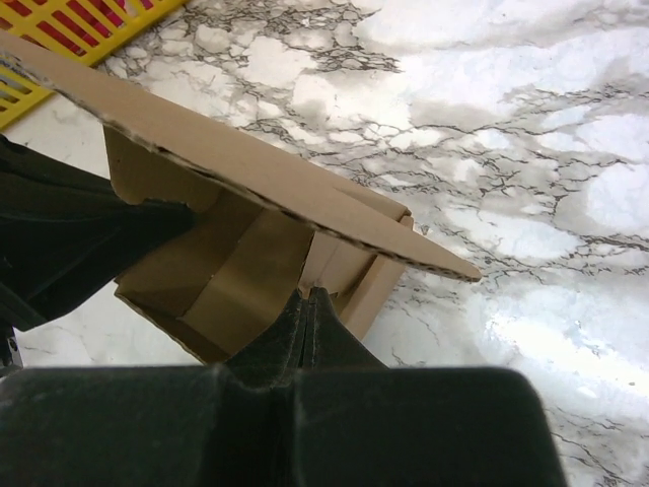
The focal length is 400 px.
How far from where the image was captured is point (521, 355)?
21.8cm

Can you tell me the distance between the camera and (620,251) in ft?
0.716

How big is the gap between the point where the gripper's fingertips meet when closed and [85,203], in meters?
0.097

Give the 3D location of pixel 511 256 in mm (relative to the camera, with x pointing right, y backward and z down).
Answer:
(108, -232, 6)

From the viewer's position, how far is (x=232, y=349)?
10.12 inches

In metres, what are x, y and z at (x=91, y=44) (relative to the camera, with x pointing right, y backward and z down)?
(-0.203, -0.339, -0.174)

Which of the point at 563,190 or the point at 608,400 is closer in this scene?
the point at 608,400

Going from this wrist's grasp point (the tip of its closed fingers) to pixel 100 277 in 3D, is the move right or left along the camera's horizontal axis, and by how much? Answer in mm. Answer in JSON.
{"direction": "left", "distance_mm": 98}

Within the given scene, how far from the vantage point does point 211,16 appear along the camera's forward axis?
1.119ft

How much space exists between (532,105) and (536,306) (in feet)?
0.418

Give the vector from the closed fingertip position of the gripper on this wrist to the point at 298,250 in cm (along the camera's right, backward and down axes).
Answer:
(-1.3, -11.5, -1.7)

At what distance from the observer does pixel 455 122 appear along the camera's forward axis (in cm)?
26.1

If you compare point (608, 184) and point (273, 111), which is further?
point (273, 111)

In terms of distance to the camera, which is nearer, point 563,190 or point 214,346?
point 563,190

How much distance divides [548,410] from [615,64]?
21.1 cm

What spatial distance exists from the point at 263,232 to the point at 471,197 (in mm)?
137

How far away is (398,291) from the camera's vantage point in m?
0.244

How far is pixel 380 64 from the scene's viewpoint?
0.938 feet

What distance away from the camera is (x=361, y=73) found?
0.945 feet

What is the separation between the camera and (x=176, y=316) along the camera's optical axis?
0.263m

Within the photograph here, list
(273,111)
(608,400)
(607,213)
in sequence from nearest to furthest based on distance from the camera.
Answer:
(608,400) < (607,213) < (273,111)

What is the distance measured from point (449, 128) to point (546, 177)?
0.067 meters

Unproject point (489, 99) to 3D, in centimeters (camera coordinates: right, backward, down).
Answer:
(10.6, -25.9, -9.5)

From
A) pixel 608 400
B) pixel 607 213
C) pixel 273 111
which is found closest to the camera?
pixel 608 400

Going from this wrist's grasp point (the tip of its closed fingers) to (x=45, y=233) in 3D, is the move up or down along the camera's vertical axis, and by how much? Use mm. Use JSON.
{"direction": "up", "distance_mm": 24}

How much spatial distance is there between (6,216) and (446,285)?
0.210 m
